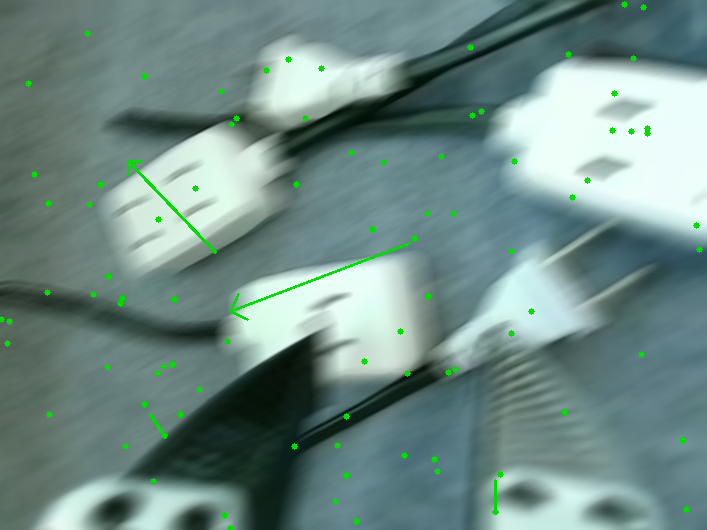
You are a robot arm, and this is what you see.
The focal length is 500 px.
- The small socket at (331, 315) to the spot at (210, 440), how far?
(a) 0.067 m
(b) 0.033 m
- a
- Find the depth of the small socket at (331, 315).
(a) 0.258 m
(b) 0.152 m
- b
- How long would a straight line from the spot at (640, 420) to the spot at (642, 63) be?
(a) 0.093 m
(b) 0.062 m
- a
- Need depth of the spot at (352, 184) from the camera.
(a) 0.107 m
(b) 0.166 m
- b
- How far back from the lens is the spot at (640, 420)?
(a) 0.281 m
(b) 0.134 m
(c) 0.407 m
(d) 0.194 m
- b
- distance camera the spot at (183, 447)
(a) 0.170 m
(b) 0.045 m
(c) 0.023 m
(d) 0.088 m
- d
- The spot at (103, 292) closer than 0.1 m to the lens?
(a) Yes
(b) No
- b
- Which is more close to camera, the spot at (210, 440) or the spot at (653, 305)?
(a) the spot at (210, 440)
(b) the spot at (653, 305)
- a
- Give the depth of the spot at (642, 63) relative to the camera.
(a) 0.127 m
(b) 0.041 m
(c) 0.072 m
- a
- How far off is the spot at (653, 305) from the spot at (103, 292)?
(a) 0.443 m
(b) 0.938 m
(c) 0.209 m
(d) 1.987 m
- c
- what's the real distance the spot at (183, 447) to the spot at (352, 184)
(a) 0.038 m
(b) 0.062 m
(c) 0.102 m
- c
